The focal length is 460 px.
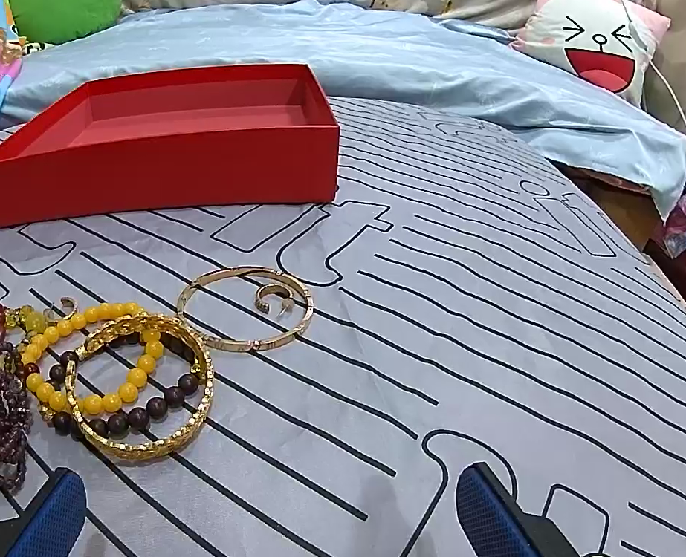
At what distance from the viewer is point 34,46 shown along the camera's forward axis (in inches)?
33.31

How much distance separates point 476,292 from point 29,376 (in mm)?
210

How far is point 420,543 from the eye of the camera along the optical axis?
124 millimetres

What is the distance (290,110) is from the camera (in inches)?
17.73

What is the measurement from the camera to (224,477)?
0.137 m

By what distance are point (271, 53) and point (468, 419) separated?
1.916ft

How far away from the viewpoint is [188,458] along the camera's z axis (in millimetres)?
142

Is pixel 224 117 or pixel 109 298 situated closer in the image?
pixel 109 298

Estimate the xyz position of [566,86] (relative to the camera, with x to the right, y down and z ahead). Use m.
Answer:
(0.439, -0.379, 0.760)

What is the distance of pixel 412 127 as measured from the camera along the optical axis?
0.445m

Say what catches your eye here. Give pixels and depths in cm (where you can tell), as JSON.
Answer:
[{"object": "light blue sheet", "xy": [344, 47], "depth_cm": 68.0}, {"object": "cloth-covered round table", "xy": [493, 366], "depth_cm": 19.0}, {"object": "thin gold bangle", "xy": [245, 308]}, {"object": "cat-face pillow", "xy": [597, 32], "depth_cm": 93.7}, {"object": "yellow bead bracelet", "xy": [99, 359]}]

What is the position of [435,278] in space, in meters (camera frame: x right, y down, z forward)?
(0.048, -0.001, 0.235)

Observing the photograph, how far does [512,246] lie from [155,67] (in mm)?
514

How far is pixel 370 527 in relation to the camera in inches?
5.02

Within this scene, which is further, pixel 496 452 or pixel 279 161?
pixel 279 161

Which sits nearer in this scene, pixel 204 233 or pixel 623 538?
pixel 623 538

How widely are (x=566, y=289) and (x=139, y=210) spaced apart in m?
0.262

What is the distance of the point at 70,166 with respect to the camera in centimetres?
23.6
